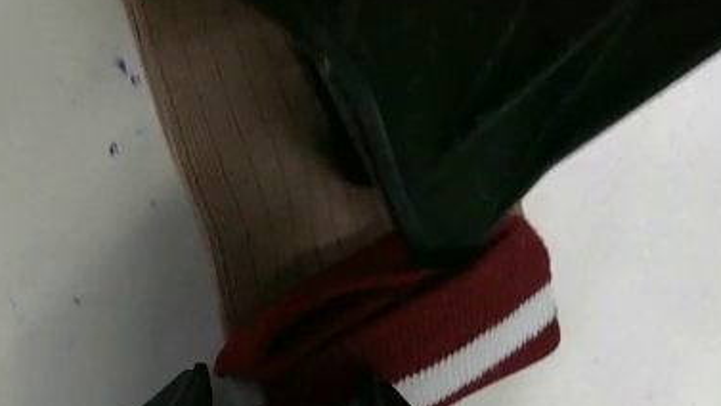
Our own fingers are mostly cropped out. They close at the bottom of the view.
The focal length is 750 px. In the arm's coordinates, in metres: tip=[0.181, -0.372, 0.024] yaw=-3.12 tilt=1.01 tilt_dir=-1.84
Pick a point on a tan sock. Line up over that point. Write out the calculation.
Tan sock: at (245, 123)
Going straight down, the gripper lands at: (283, 388)
Error right in the picture ~ -0.007 m
Error up in the picture ~ 0.054 m
Picture right, in the arm's axes = (cos(yaw), sin(yaw)) = (cos(-3.12), sin(-3.12)) = (-1.000, -0.022)
Picture up, in the arm's axes = (-sin(yaw), cos(yaw)) = (0.022, -1.000)
Move = error right * picture right + error up * picture up = -0.007 * (-1.000, -0.022) + 0.054 * (0.022, -1.000) = (0.008, -0.054) m
New position = tip + move = (0.181, -0.372) + (0.008, -0.054) = (0.189, -0.426) m
Distance to move = sqrt(0.008**2 + (-0.054)**2) = 0.055 m
Lined up before moving (within 0.02 m)? 0.055 >= 0.02, so no
